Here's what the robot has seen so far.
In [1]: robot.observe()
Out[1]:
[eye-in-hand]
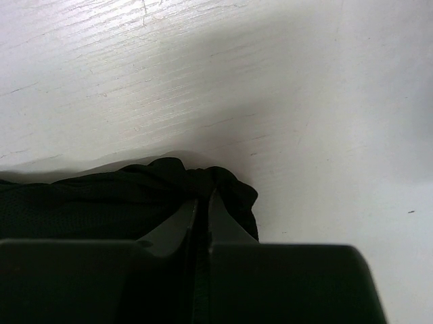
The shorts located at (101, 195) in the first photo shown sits 14.8 cm from the camera.
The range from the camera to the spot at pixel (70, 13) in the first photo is 11.2 cm.
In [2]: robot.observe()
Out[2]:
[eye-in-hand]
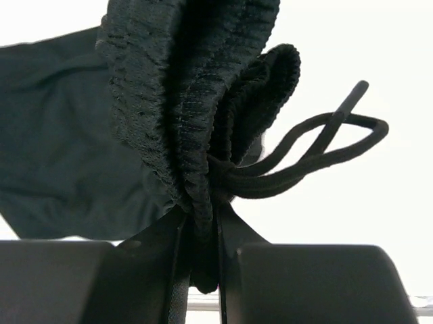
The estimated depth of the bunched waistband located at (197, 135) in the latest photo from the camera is 9.6 cm.
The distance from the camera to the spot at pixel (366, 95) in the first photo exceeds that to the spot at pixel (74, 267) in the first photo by 10.5 cm.
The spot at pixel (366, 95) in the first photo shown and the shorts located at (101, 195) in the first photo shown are 15.2 cm apart.
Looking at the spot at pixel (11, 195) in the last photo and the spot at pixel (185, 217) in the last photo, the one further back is the spot at pixel (11, 195) in the last photo.
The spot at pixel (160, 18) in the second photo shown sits 8.1 cm from the camera.
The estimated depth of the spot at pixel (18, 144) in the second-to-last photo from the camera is 13.7 cm.
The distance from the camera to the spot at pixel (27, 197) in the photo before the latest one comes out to 14.3 cm.
